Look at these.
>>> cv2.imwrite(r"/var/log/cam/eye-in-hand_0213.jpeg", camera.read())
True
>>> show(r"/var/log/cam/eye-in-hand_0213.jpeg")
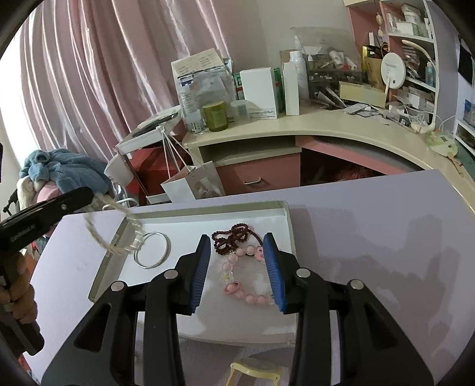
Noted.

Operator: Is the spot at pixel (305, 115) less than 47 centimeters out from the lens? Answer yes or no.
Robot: no
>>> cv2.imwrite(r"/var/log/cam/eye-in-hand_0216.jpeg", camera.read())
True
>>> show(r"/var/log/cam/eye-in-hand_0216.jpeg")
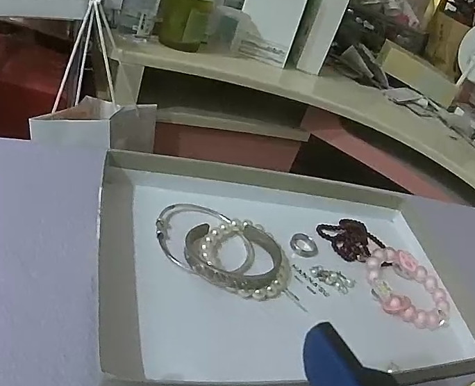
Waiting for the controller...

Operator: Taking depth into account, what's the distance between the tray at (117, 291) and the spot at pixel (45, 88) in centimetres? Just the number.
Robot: 44.9
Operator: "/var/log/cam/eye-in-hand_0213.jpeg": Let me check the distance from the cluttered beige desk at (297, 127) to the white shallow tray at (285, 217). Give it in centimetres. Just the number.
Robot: 38.0
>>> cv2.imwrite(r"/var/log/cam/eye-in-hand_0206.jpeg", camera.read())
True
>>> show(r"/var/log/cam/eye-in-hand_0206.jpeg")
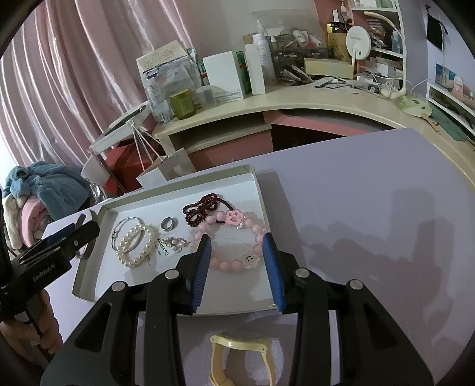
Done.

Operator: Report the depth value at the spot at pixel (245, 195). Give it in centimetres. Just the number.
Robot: 25.1
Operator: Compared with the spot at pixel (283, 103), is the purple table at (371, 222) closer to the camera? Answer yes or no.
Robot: yes
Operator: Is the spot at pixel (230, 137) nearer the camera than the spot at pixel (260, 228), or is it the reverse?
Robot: spot at pixel (260, 228)
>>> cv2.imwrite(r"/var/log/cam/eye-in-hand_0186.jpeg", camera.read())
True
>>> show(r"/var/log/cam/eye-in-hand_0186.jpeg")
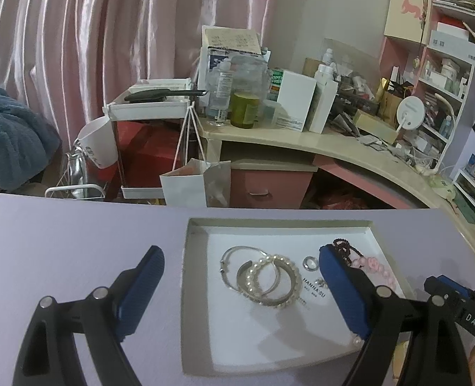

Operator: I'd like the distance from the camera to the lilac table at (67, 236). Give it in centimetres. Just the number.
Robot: 23.4
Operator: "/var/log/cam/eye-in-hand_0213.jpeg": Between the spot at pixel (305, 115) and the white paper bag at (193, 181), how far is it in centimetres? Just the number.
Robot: 46.5
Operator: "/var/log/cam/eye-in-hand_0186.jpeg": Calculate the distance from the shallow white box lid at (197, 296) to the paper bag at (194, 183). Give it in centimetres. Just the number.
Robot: 35.0
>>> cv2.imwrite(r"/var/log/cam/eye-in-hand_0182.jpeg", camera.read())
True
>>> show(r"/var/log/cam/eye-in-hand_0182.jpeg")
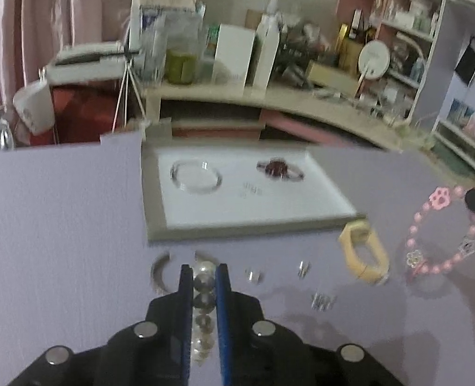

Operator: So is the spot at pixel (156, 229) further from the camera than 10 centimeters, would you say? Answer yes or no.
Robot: yes
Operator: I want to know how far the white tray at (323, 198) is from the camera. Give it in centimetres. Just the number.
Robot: 43.5
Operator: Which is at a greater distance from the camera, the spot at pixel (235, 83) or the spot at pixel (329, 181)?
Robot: spot at pixel (235, 83)
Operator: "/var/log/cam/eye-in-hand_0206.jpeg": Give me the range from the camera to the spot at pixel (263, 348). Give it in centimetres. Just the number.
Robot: 9.8
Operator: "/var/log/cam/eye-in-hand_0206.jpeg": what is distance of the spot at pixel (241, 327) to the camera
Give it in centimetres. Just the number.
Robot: 13.9
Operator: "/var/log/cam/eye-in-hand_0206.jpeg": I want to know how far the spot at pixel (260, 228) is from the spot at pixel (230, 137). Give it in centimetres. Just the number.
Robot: 48.4
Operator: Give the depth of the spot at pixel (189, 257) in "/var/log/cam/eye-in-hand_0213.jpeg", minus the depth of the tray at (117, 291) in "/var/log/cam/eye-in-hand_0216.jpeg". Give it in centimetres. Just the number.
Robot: -14.9
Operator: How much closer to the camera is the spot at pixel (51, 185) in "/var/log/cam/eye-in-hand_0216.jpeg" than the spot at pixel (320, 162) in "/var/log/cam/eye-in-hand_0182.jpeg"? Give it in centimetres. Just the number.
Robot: 23.2
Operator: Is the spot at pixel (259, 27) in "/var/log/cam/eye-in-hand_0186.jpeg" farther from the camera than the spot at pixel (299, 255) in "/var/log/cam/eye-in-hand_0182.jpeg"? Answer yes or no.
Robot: yes
